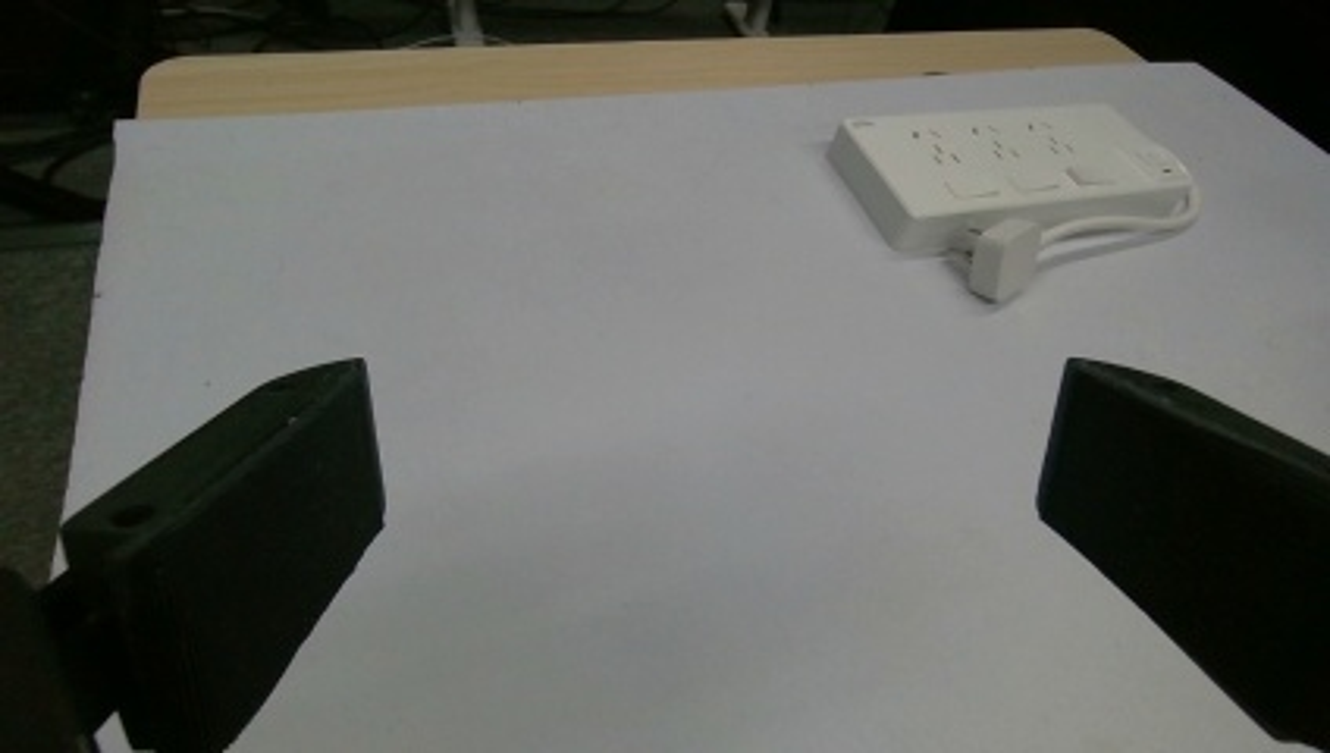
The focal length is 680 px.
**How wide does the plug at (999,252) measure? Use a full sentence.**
Width-wise, the plug at (999,252) comes in at 1.5 in.

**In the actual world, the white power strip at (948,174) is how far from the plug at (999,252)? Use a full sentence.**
Measured point to point, the white power strip at (948,174) and the plug at (999,252) are 2.6 in apart.

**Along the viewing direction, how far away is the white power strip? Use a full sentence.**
From the lens, the white power strip is about 14.9 in away.

